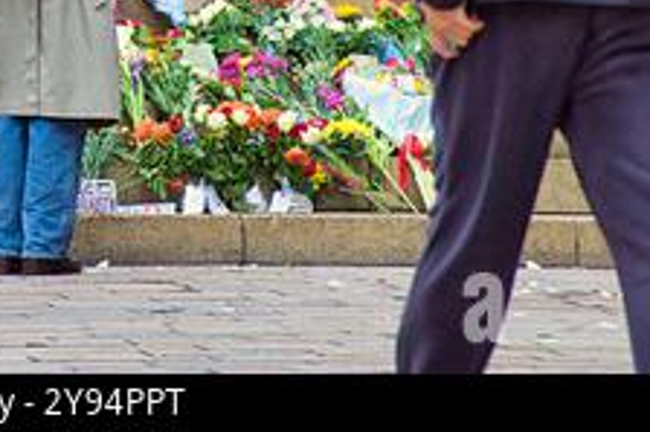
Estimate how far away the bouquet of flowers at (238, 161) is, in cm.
1928.1
